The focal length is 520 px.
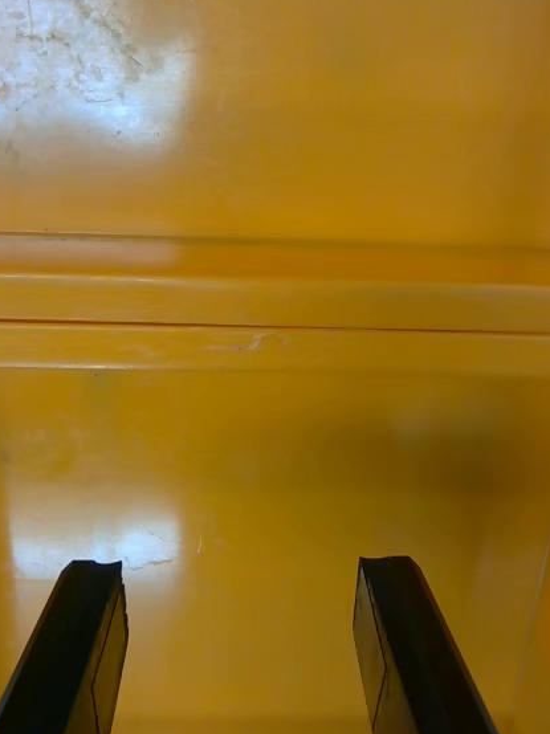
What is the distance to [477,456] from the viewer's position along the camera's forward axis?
0.843ft

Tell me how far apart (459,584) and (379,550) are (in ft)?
0.159

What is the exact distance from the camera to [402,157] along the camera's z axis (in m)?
0.208

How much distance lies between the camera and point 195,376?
0.767 ft

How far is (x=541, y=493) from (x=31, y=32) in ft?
0.997

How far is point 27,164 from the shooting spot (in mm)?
199

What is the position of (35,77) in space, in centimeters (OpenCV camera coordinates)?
(-9.3, -11.2, 18.8)

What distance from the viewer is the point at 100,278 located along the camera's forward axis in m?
0.153

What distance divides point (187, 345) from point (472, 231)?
5.29 inches

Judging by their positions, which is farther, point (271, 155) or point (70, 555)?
point (70, 555)

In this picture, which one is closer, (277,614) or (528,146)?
(528,146)

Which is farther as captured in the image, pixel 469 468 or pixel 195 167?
pixel 469 468

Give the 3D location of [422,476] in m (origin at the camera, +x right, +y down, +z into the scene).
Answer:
(0.070, 0.052, 0.258)

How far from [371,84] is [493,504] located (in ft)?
0.666

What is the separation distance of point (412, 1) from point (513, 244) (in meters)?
0.104

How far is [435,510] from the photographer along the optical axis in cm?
26.6

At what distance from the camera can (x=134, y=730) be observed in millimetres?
303

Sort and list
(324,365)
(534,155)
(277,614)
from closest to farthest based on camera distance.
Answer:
(324,365), (534,155), (277,614)

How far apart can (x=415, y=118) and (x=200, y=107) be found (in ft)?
0.280

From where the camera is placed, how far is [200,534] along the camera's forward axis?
10.31 inches

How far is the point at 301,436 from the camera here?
0.811 feet

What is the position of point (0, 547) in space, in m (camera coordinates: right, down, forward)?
(-0.137, 0.091, 0.258)

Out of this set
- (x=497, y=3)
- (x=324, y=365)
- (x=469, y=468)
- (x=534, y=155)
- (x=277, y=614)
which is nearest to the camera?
(x=324, y=365)
